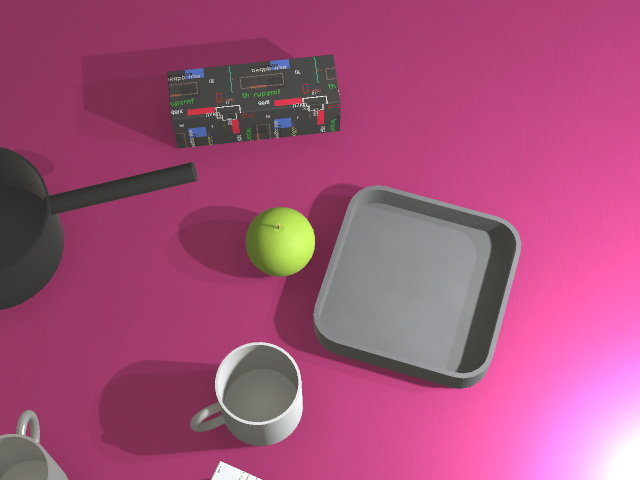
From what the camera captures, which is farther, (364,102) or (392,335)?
(364,102)

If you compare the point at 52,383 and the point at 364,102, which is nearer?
the point at 52,383

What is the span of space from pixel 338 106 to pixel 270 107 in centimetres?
8.1

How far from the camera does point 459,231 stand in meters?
1.402

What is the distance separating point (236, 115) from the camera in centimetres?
139.9

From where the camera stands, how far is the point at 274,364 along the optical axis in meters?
1.311

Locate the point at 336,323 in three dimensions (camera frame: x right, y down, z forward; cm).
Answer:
(1.9, 9.6, 135.5)

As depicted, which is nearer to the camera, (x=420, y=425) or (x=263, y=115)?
(x=420, y=425)

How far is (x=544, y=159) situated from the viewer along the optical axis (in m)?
1.445

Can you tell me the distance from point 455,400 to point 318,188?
1.005 feet

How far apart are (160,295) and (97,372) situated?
0.114 m

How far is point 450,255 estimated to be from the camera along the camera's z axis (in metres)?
1.390

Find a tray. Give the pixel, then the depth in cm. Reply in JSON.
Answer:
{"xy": [417, 286], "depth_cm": 137.3}

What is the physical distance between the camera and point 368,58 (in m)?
1.507

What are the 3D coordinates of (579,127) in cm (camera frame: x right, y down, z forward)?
(32.1, -13.9, 146.4)

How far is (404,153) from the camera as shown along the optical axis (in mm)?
1450

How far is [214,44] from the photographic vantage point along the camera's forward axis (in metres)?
1.518
